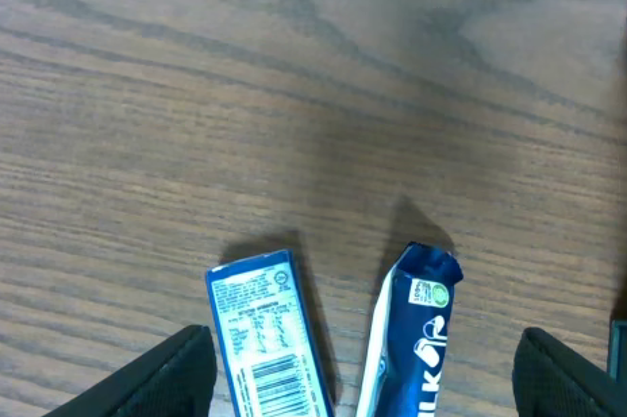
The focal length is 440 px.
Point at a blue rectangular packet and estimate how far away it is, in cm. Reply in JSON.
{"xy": [395, 410], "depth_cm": 17.9}
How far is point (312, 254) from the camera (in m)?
0.215
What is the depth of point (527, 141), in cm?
22.9
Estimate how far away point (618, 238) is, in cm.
22.0
